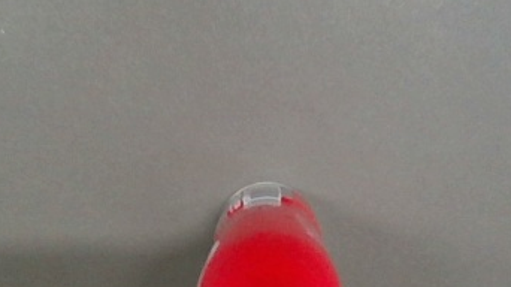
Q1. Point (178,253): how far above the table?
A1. 0 millimeters.

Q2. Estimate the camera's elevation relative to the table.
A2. 270 millimeters.

